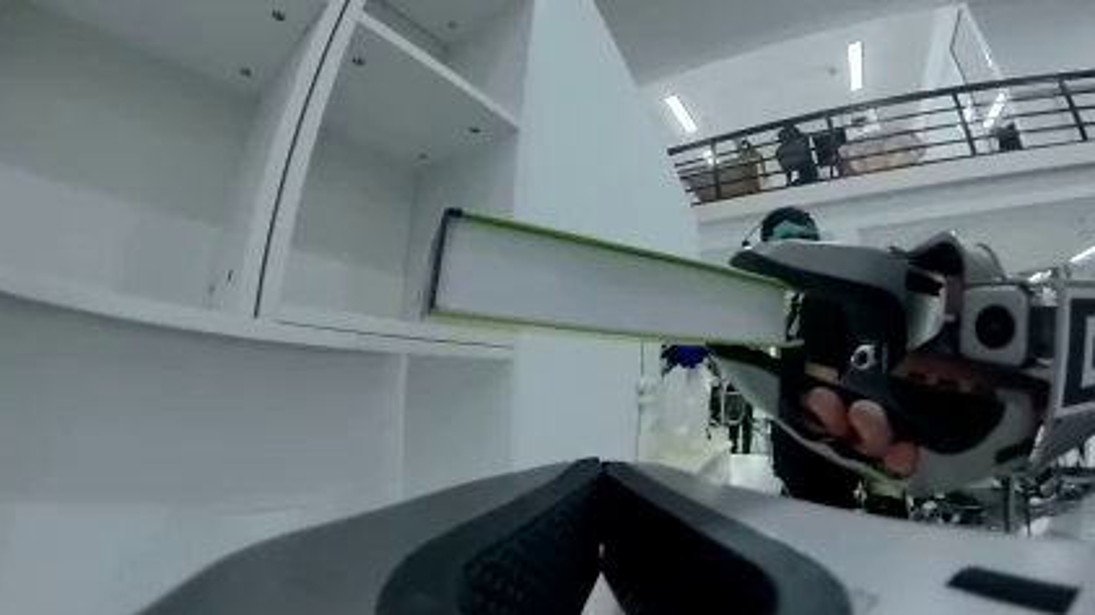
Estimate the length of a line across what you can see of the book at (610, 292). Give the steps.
Physical size ~ 2.8 cm
Opposite edges: (605, 332), (617, 245)
Size in the image = sqrt((617 - 605)**2 + (332 - 245)**2) = 88 px
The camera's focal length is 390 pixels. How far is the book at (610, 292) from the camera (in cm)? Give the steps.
Distance = focal length * physical size / size in the image = 390 * 2.8 / 88 = 12.4 cm
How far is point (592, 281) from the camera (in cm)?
12.1
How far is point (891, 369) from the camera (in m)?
0.173
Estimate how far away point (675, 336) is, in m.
0.135
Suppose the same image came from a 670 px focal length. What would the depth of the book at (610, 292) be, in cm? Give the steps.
Distance = focal length * physical size / size in the image = 670 * 2.8 / 88 = 21.3 cm
